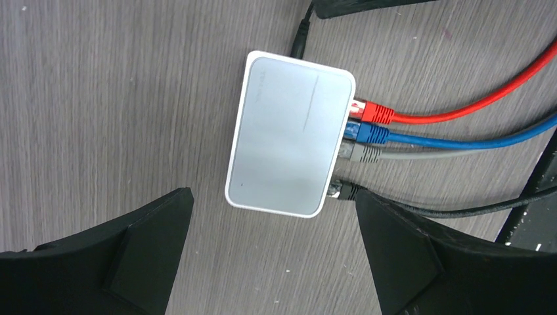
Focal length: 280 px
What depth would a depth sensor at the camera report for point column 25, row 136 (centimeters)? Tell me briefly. Estimated at 20 cm.
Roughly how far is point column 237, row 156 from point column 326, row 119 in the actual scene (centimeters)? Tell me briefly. Looks like 6 cm.
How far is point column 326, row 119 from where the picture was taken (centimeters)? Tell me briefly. I'd say 18 cm.
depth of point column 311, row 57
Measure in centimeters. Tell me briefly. Maybe 19 cm.
